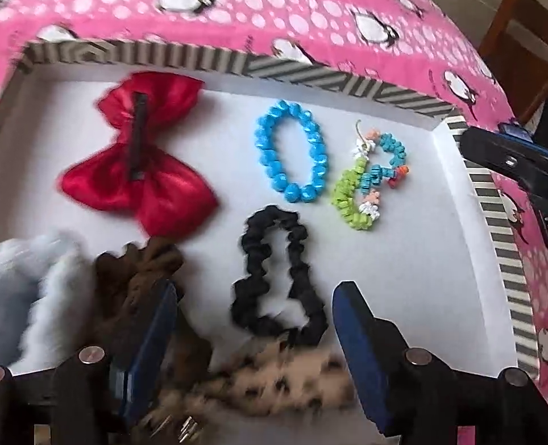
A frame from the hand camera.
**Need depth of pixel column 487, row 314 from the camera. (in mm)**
Roughly 220 millimeters.

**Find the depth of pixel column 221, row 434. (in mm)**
Roughly 141 millimeters.

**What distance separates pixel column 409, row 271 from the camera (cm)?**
Roughly 21.5 centimeters.

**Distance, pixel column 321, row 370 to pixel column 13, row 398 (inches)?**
Roughly 4.1 inches.

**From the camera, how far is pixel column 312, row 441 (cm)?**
Roughly 15.2 centimeters.

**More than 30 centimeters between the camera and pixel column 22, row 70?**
No.

